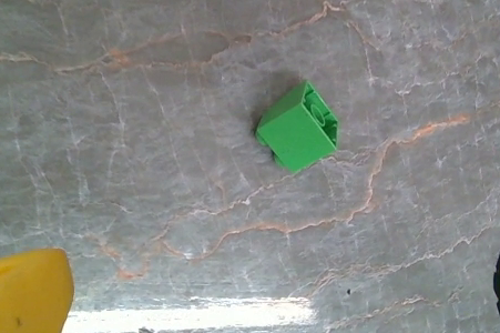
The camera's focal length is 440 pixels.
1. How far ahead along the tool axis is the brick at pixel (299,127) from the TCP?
about 124 millimetres
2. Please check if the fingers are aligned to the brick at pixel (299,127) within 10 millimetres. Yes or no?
no
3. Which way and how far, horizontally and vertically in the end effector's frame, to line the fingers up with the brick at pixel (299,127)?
right: 10 millimetres and down: 32 millimetres
